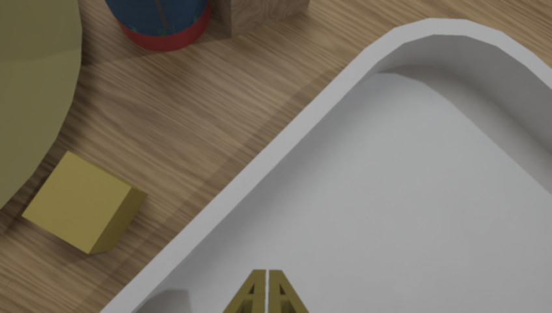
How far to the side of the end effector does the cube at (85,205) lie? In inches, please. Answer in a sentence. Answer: Laterally, the cube at (85,205) lies away from the gripper tips by 2.7 in left.
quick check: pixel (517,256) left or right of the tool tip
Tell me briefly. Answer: Measured against the claw, pixel (517,256) lies right.
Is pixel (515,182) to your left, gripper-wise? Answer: No
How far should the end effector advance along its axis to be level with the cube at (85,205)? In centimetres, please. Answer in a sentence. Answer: In the pointing direction, the distance still to close between the jaws and the cube at (85,205) is 2.4 cm.
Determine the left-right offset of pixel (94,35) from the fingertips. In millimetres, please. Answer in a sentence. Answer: Measured sideways from the fingers, the position of pixel (94,35) is 83 mm left.
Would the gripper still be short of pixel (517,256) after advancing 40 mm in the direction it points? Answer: Yes
